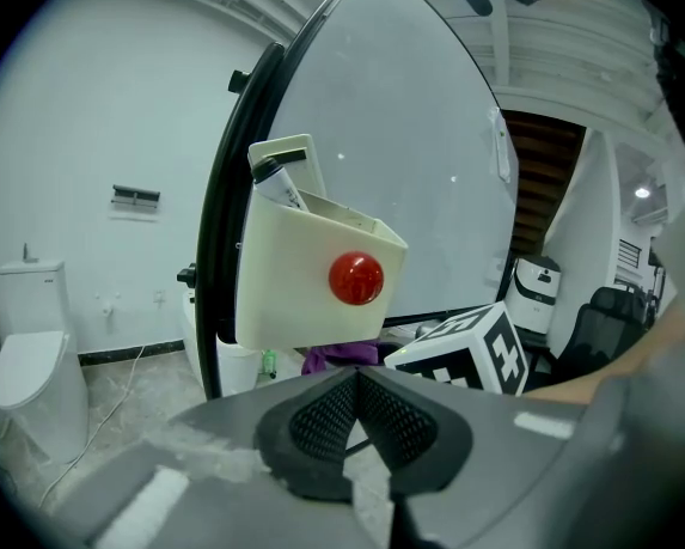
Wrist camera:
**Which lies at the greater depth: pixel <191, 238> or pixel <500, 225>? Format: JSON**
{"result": "pixel <191, 238>"}

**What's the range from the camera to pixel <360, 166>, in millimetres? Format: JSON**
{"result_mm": 219}

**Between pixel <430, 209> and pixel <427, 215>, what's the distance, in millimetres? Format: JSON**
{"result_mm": 17}

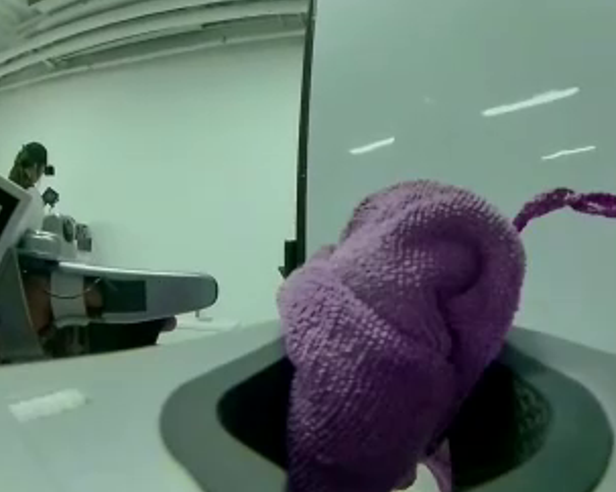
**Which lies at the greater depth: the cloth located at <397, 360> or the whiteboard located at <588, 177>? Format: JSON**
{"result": "whiteboard"}

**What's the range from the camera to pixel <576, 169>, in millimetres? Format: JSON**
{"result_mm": 324}

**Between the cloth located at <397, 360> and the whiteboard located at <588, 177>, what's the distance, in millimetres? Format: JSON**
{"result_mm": 462}

